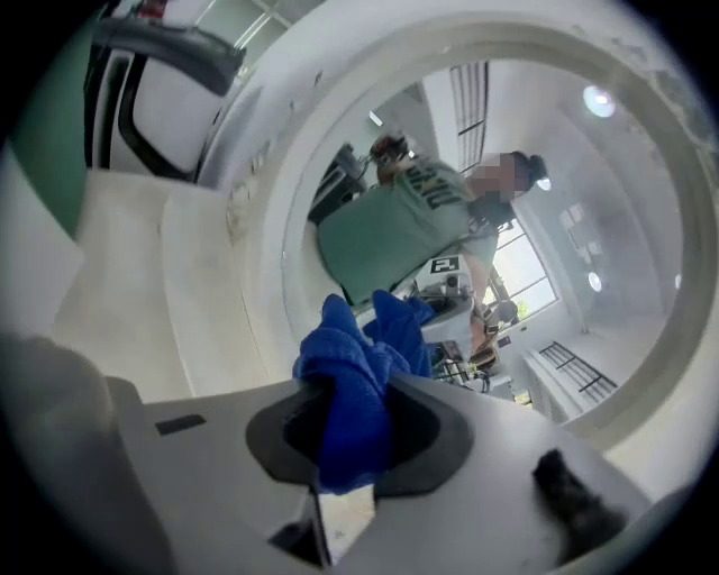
Query: Which one's further back, the spot at (352, 180) or the blue cloth at pixel (357, 376)?
Result: The spot at (352, 180) is further.
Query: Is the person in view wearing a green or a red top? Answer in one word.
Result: Green
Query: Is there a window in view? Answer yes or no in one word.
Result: Yes
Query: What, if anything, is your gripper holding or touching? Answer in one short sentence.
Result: My gripper is holding a blue cloth.
Query: What's the depth of the spot at (327, 290) in this frame?
Result: Maybe 59.8 centimetres.
